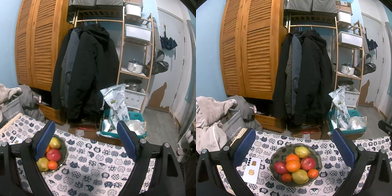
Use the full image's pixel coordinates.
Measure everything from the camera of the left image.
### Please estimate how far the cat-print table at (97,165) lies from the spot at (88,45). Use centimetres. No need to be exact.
72

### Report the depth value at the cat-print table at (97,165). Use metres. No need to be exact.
0.36

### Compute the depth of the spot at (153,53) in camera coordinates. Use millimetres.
641

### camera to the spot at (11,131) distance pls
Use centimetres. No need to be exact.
39

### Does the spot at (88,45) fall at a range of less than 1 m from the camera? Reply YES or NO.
YES.

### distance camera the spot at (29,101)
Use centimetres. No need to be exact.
76

